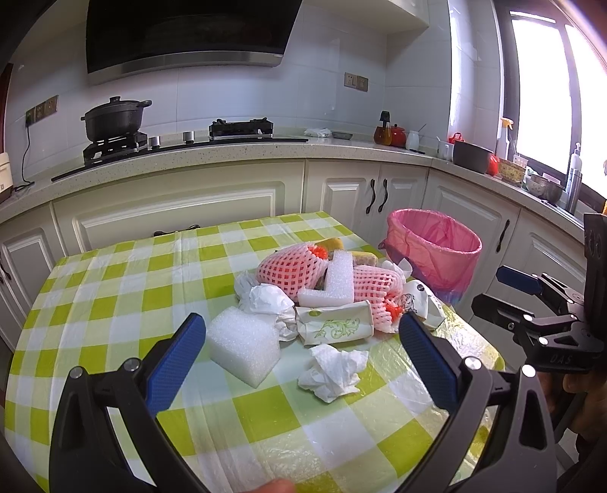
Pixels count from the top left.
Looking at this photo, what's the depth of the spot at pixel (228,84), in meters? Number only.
0.849

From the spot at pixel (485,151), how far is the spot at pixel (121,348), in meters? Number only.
1.153

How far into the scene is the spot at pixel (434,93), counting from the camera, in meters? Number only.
0.884

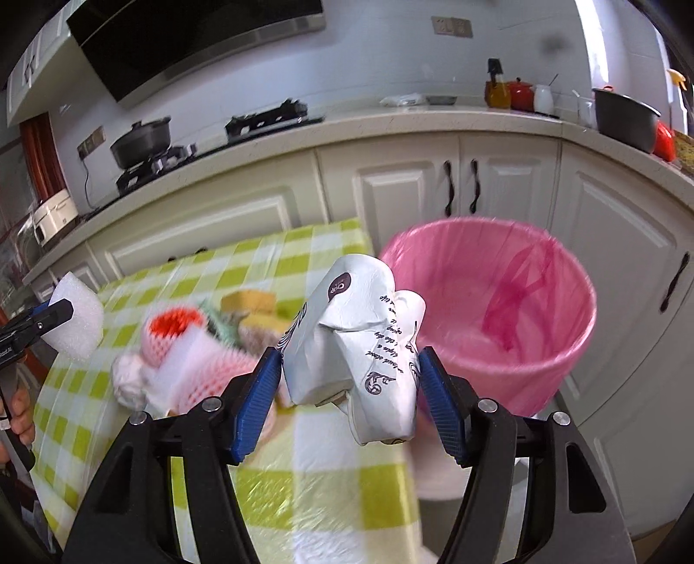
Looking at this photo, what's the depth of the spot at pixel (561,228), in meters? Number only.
0.533

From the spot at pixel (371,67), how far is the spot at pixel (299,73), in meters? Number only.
0.272

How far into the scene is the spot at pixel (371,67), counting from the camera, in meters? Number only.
0.753

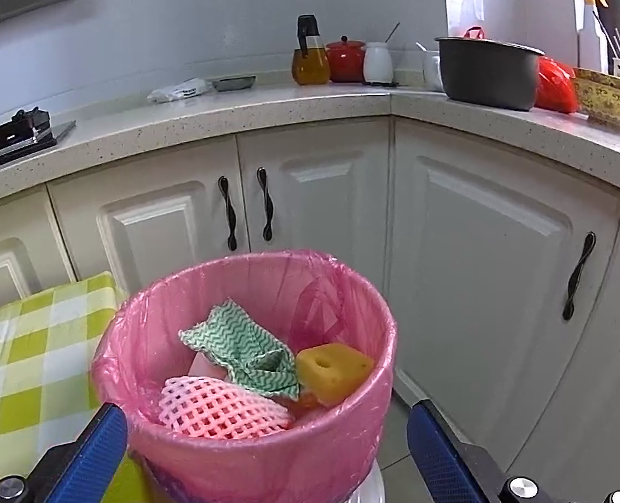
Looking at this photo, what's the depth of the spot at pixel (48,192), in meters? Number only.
0.467

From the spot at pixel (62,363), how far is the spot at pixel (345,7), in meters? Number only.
1.157

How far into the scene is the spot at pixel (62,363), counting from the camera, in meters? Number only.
0.351

